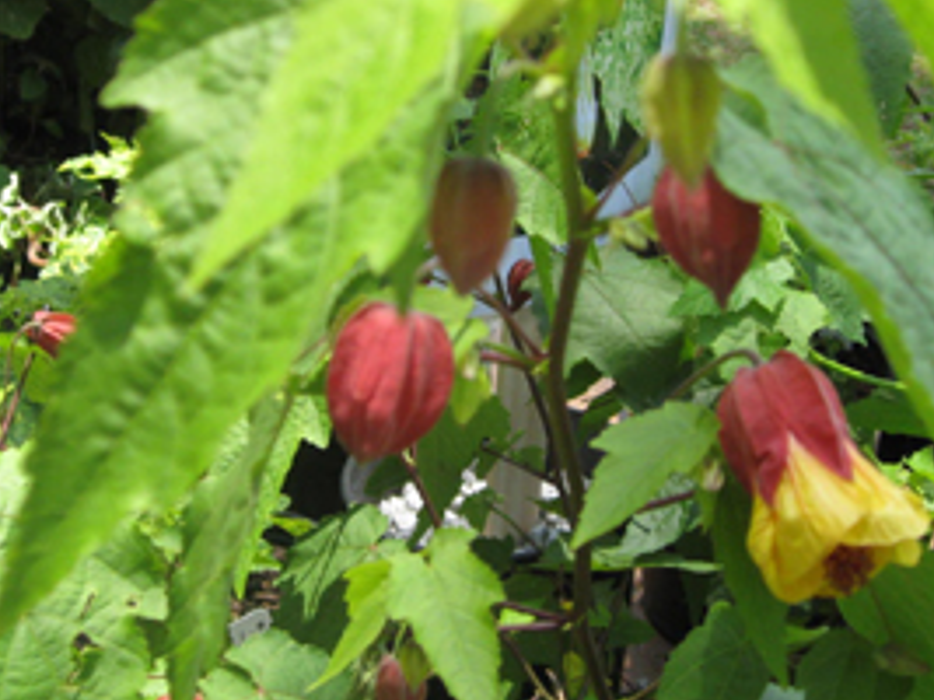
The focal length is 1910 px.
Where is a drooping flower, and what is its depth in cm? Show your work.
Position in the image: (813, 484)
Edge pixels: (750, 369), (865, 582)
Apparent size = √((865 - 750)² + (582 - 369)²) = 242 px
Real size ≈ 4.2 cm
Distance from the camera = focal length × real size / apparent size = 1910 × 4.2 / 242 = 33.1 cm
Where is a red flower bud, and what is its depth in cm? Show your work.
Position in the image: (386, 379)
Edge pixels: (362, 460), (407, 316)
Apparent size = √((407 - 362)² + (460 - 316)²) = 151 px
Real size ≈ 2.5 cm
Distance from the camera = focal length × real size / apparent size = 1910 × 2.5 / 151 = 31.6 cm
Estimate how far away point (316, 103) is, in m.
0.212
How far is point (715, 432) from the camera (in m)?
0.343
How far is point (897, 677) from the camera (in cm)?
35.7
